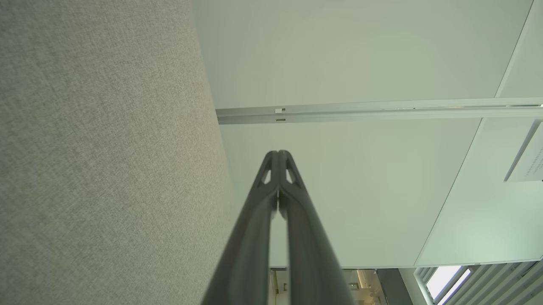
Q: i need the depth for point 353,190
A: 36 inches
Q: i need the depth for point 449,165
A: 31 inches
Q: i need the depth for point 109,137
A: 6 inches
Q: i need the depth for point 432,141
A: 29 inches
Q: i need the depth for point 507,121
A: 27 inches
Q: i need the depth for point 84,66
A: 6 inches
